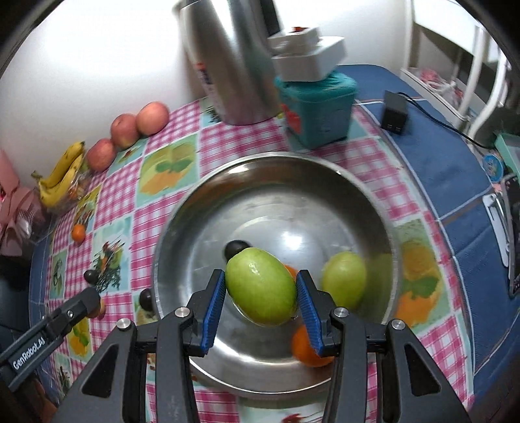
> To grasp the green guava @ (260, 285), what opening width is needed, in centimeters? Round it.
5 centimeters
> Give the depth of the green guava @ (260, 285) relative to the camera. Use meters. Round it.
0.11 meters
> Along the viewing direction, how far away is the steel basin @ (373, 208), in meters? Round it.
0.16 meters
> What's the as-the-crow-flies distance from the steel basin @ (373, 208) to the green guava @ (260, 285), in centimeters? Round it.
12 centimeters
